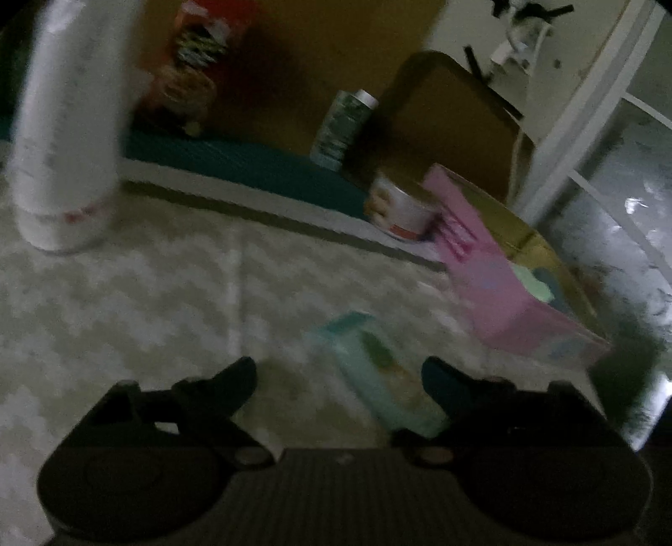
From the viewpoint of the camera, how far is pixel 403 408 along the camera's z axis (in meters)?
0.168

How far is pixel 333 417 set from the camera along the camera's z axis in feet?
0.510

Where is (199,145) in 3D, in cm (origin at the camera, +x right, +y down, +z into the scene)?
(-16.5, -16.3, 30.2)

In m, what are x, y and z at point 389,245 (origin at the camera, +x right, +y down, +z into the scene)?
(0.048, -0.045, 0.321)

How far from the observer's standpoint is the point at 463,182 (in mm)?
469

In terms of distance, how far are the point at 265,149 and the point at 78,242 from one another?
0.297m

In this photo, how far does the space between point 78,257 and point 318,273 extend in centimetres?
17.1

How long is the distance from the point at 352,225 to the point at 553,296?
0.986 feet

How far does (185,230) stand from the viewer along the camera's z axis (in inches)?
7.73

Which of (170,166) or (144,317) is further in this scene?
(170,166)

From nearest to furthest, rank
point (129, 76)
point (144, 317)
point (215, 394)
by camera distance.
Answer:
point (215, 394), point (144, 317), point (129, 76)

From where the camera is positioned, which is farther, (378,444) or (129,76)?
(129,76)

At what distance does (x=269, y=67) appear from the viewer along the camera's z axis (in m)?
0.355

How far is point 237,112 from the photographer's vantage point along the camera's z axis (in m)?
0.390

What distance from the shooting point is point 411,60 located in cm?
38.9

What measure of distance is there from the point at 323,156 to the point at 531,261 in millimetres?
451

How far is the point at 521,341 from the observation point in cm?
28.0
